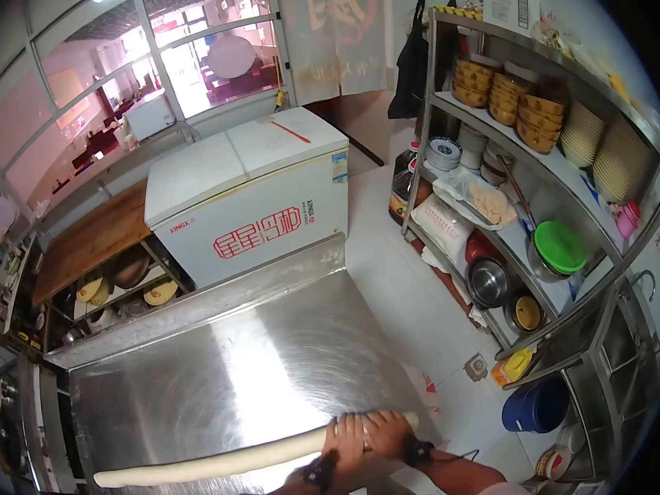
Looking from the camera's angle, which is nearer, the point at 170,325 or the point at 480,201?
the point at 170,325

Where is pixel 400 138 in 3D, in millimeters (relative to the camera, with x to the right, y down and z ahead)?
(621, -930, 1986)

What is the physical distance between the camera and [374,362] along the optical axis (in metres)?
0.601

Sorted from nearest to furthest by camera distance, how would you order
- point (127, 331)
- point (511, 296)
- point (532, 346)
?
point (127, 331)
point (532, 346)
point (511, 296)

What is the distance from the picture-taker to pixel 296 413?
0.520 meters

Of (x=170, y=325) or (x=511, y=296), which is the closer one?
(x=170, y=325)

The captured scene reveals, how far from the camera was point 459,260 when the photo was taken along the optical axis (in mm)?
1492

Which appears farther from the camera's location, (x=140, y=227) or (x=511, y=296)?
(x=511, y=296)

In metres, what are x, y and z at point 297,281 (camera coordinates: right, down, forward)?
(-0.094, 0.097, 0.726)

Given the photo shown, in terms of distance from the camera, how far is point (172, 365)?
0.577 m

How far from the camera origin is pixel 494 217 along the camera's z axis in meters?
1.080

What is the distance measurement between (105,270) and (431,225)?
7.133 ft

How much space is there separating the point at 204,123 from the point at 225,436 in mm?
1676

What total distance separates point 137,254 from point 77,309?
70.0 centimetres

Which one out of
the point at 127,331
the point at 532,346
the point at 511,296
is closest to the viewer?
the point at 127,331

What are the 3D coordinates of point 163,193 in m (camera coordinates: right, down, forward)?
(-1.041, -0.352, 1.325)

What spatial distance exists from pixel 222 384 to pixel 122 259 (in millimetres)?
1246

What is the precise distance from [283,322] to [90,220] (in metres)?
1.354

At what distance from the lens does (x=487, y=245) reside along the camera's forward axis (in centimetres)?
143.8

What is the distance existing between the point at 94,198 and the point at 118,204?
0.260 meters

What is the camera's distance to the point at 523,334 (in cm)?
107.2

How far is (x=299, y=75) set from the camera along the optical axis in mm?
1473

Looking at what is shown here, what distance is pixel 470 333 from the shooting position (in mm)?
1374
